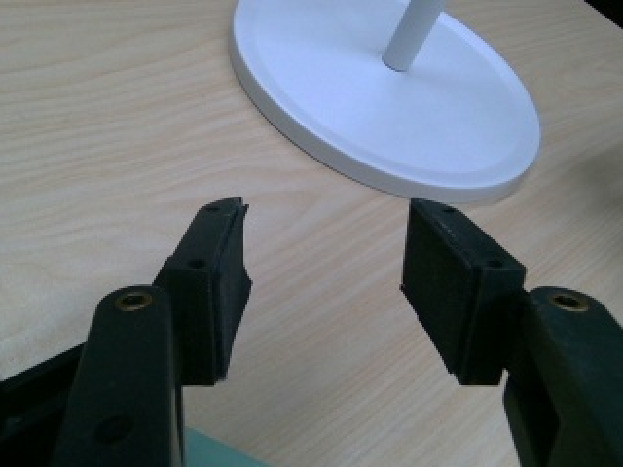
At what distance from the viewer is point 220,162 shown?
0.646ft

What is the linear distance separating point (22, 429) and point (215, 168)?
14.6 centimetres

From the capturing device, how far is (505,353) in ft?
0.269

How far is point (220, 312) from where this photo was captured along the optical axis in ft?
0.262

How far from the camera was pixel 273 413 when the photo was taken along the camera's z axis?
143 millimetres

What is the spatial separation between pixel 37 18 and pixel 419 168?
0.212 metres

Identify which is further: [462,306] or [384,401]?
[384,401]

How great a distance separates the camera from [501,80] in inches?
12.03

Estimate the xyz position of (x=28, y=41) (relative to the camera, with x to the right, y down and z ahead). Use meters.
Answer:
(-0.139, -0.094, 0.201)

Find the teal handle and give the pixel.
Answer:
[220,454]

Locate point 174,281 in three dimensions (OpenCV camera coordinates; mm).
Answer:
(-25, 9, 77)

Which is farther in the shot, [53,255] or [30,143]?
[30,143]

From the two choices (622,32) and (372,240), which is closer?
(372,240)

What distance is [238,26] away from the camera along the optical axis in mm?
241

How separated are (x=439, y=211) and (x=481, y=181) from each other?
146 mm

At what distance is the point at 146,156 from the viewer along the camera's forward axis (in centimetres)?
18.6

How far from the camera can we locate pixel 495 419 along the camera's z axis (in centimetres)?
16.8

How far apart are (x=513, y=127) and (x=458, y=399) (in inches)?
7.31
